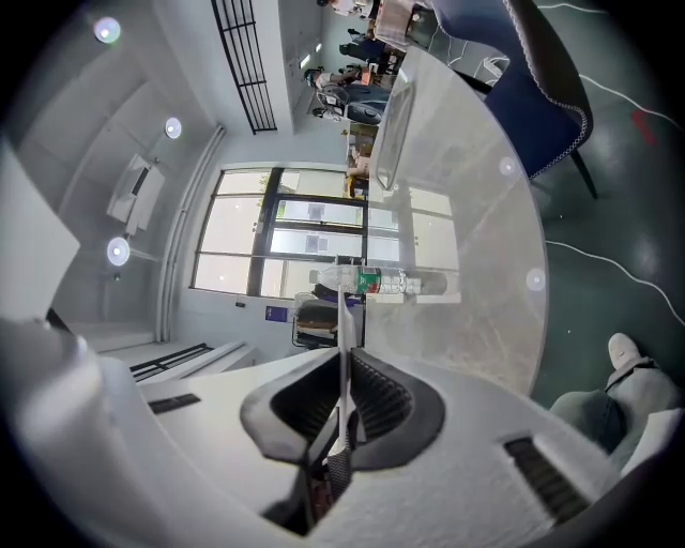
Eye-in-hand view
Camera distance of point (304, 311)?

Point (304, 311) sits about 290.5 cm away.

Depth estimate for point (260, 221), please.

Approximately 358.5 cm.

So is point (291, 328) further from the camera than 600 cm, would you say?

no

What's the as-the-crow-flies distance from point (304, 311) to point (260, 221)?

Straight line: 246.0 cm.

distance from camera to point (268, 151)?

Looks like 357.5 cm.

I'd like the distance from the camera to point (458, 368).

It's roughly 17.4 cm from the lens.

